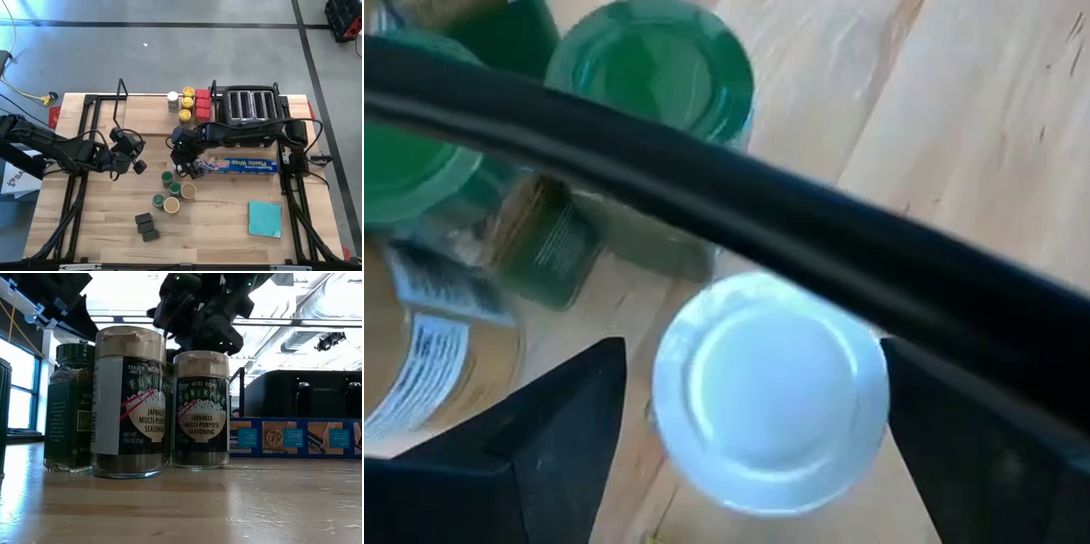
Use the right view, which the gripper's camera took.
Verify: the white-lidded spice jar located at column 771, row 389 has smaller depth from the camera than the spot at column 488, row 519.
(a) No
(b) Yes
a
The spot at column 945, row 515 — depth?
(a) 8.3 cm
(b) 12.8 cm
a
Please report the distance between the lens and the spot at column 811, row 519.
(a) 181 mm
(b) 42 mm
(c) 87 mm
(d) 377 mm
a
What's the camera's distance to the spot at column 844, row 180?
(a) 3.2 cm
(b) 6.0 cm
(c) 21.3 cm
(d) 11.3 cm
c
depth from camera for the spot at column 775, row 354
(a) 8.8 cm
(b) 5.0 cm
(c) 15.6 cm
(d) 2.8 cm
a
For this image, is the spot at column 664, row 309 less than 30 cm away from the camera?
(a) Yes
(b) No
a
